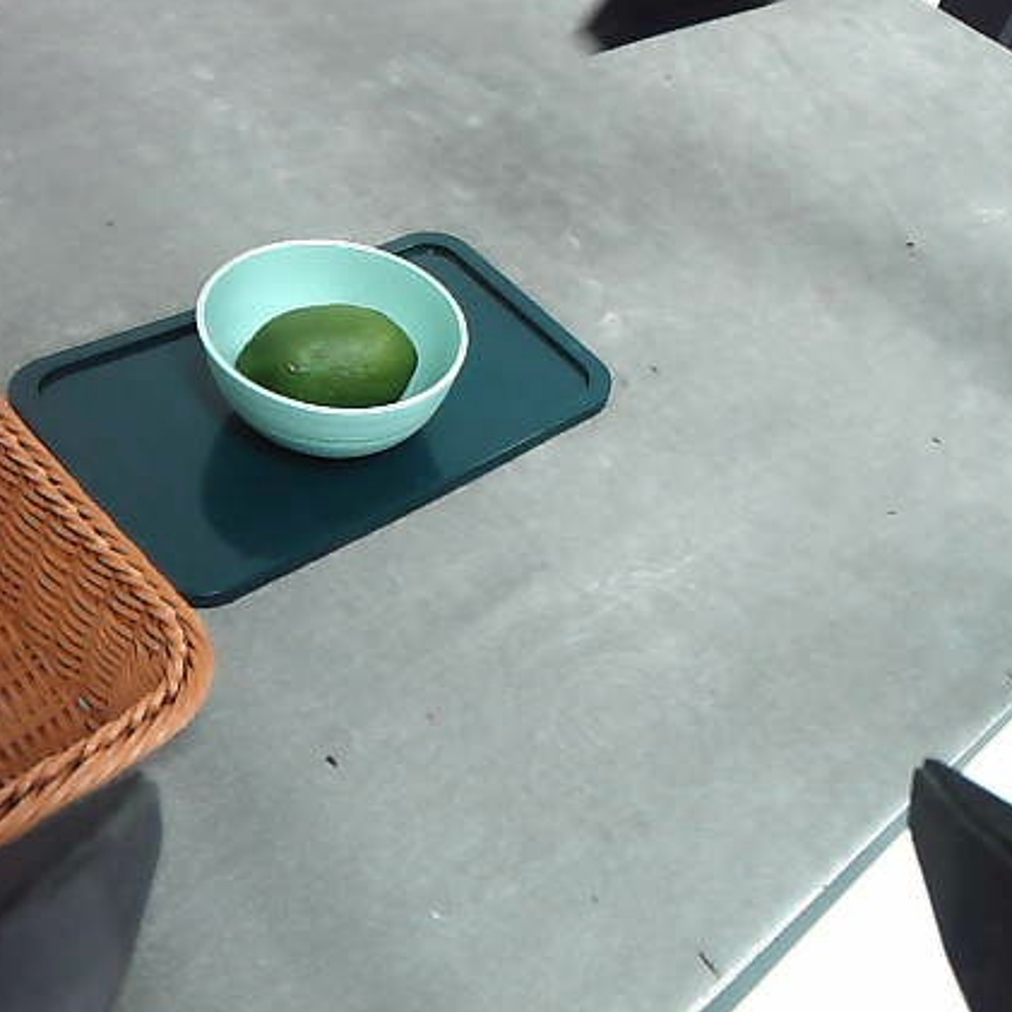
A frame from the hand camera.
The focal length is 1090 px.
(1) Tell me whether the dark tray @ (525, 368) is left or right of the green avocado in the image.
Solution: right
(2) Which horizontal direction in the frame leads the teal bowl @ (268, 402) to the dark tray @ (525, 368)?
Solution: right
